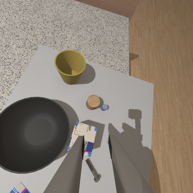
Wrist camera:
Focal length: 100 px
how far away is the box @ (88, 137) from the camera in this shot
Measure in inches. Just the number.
9.2
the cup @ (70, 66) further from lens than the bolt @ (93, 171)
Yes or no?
Yes
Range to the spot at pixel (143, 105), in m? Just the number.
0.374
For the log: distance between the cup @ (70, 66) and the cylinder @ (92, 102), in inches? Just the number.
5.6
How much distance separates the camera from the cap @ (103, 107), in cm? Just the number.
31.6
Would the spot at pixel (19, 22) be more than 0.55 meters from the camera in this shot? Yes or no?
No
